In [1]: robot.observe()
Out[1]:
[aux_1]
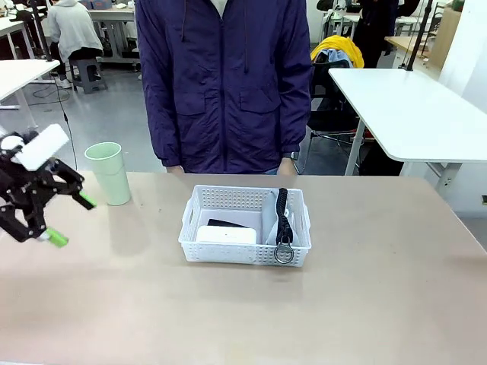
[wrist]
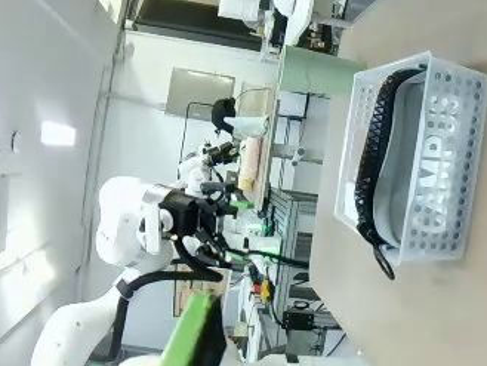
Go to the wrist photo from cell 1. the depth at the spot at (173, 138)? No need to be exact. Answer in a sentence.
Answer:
I'd say 4.9 m.
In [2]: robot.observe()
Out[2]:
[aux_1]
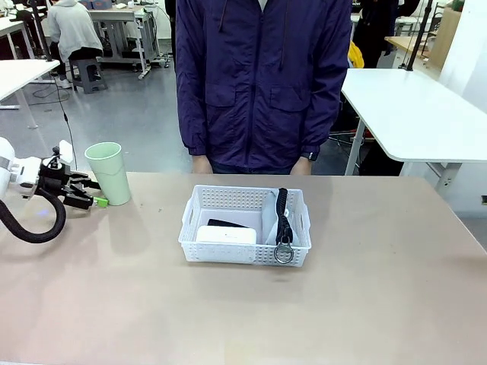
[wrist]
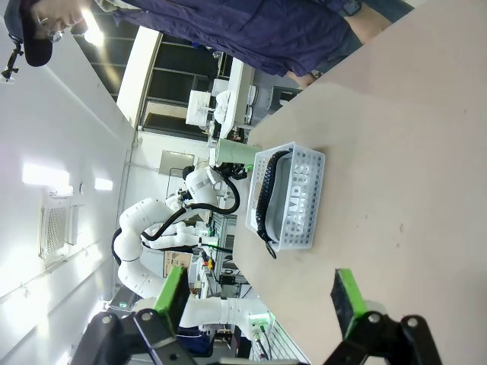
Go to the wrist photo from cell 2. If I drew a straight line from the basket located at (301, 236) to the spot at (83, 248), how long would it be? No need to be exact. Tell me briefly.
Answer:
Somewhere around 3.4 m.
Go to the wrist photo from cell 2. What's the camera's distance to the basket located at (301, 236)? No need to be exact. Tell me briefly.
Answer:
0.5 m.
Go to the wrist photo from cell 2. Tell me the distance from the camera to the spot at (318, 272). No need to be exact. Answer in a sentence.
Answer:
I'd say 0.5 m.
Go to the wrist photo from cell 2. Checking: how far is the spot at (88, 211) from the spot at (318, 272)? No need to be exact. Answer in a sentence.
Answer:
It's about 3.4 m.
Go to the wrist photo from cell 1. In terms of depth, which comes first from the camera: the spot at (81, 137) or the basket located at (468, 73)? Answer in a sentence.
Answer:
The basket located at (468, 73) is closer.
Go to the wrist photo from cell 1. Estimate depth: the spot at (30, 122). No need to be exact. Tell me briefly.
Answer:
3.3 m, roughly.
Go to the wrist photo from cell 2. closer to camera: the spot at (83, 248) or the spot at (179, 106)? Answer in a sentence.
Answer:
The spot at (83, 248) is nearer the lens.
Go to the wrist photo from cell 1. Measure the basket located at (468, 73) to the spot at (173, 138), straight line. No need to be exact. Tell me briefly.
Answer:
Close to 4.5 m.
